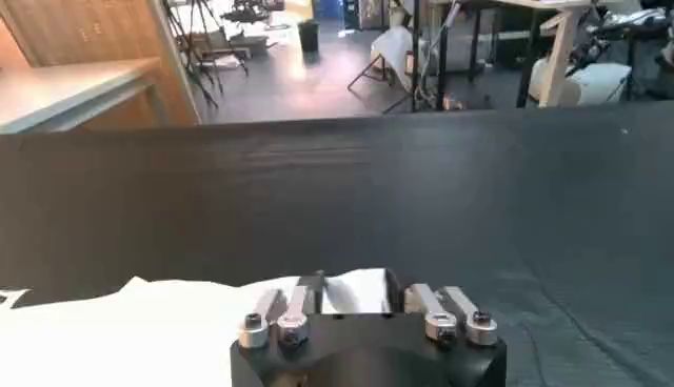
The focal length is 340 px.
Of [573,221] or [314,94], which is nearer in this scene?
[573,221]

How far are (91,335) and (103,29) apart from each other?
1.388m

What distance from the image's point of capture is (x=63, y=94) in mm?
752

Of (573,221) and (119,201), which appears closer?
(573,221)

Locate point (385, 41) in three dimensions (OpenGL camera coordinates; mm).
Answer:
(421, 1435, -3131)

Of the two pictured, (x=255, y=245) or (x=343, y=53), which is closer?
(x=255, y=245)

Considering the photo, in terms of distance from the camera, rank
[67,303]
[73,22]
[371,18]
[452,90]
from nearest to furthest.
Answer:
[67,303] < [73,22] < [452,90] < [371,18]

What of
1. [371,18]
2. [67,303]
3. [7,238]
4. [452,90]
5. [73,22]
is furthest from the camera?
[371,18]

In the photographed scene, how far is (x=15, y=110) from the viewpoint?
0.671 m

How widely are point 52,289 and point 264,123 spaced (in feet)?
0.986

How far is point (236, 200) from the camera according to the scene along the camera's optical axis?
0.324 m

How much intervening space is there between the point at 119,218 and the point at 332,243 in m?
0.208

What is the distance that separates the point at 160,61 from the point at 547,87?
1.507 m

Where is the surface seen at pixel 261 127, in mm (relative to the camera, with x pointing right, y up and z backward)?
(-106, 95, -462)

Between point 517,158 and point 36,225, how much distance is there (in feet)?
1.544

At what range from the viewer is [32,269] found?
0.268m

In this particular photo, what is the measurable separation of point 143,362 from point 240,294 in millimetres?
62

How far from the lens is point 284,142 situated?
1.368ft

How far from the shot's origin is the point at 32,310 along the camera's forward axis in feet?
0.736

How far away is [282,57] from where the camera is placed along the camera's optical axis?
15.910ft

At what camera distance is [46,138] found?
0.517 metres

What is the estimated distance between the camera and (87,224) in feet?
1.032

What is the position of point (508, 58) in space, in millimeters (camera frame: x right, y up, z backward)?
(1793, 1491, -3628)
